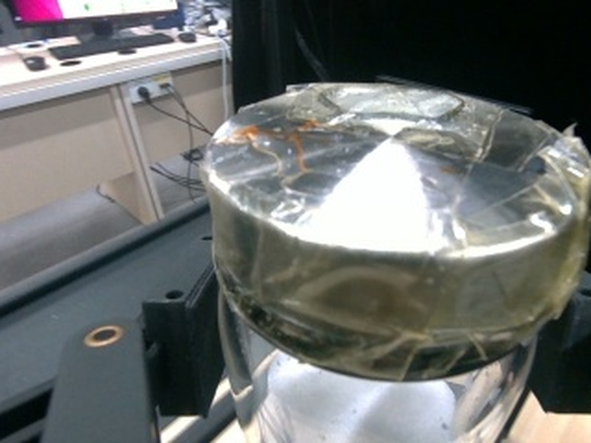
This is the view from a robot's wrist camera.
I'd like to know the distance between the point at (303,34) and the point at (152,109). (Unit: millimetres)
They're about 751 millimetres apart.
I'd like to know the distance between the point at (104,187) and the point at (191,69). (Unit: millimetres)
They're about 836 millimetres apart.
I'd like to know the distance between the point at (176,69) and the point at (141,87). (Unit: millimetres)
They're about 162 millimetres apart.
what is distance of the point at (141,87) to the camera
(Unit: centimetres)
I'd say 150.0 centimetres.
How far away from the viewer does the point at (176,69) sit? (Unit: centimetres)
Approximately 157.7 centimetres.
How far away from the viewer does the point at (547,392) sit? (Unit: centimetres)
Approximately 7.7 centimetres.
